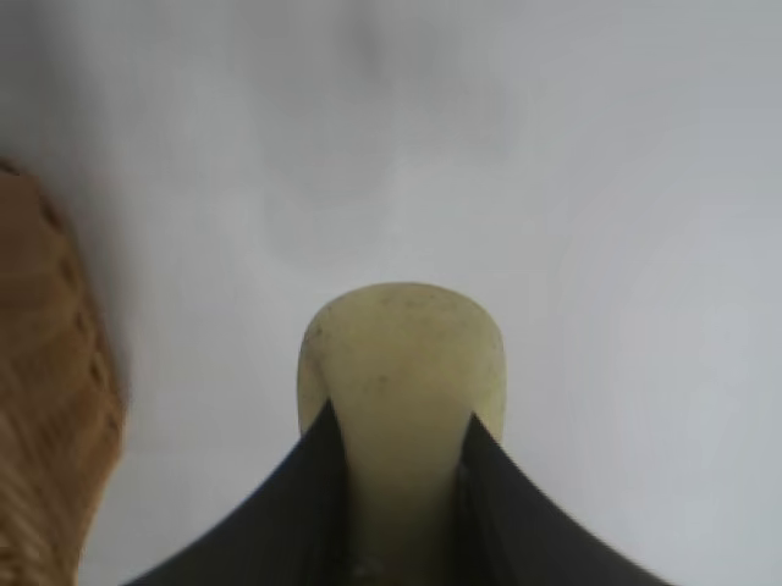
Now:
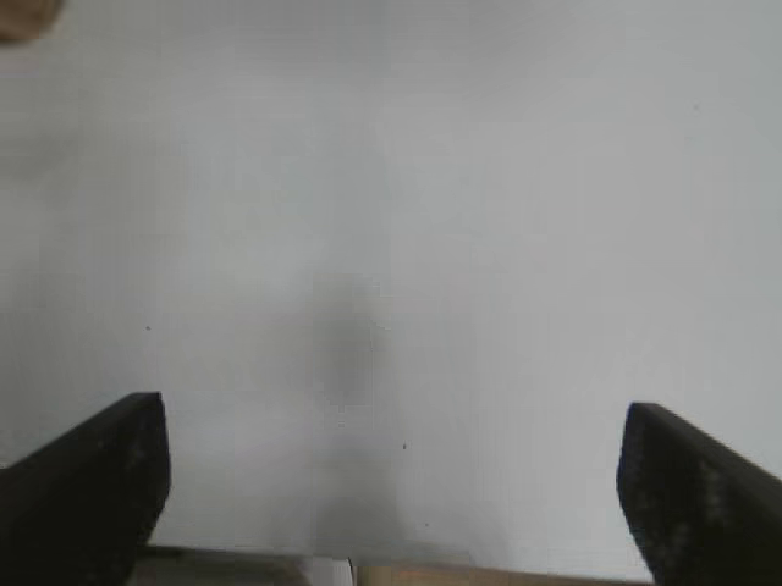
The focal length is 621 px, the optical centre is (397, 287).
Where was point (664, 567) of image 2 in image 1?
on the gripper
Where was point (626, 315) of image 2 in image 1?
out of view
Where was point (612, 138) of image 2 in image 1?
out of view
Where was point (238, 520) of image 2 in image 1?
out of view
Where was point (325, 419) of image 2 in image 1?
out of view
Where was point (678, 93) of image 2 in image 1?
out of view
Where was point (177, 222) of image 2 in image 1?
out of view
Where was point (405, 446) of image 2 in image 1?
out of view
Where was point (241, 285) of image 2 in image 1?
out of view
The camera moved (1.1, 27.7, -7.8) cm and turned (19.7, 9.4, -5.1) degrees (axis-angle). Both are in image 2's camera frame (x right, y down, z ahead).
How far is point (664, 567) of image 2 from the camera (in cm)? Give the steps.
In image 1: it moves with the camera, so can't triangulate
Estimated depth ≈ 10.6 cm
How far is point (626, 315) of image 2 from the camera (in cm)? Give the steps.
In image 1: out of view, so can't triangulate
Estimated depth ≈ 27.7 cm
